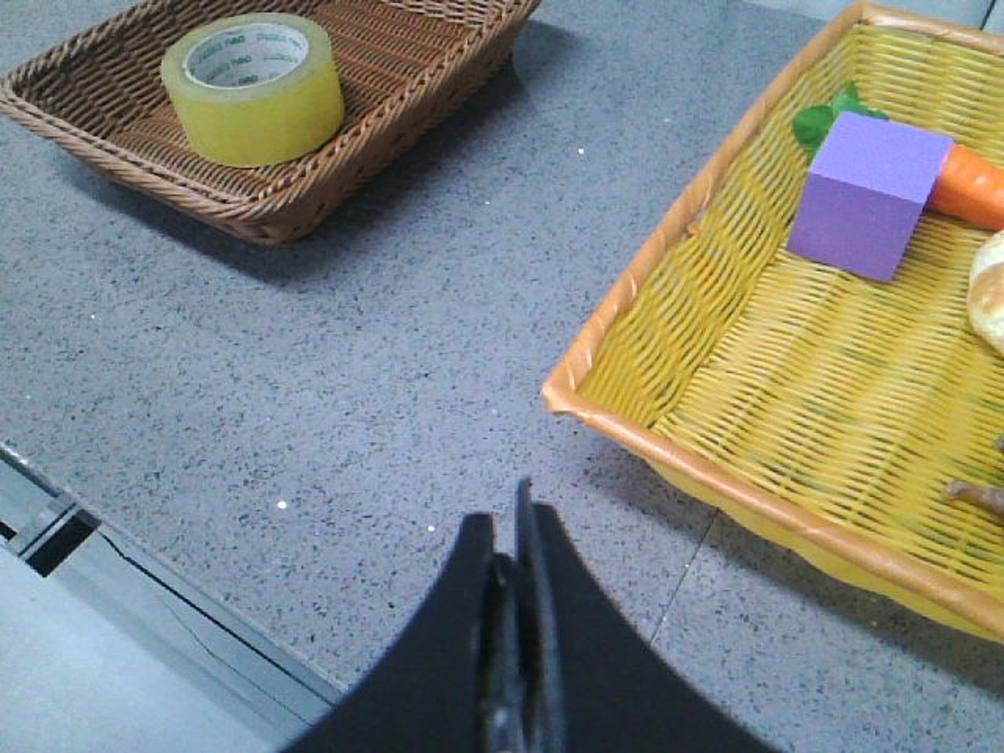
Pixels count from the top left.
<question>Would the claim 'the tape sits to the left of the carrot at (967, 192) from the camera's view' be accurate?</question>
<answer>yes</answer>
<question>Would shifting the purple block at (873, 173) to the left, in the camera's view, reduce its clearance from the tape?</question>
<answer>yes</answer>
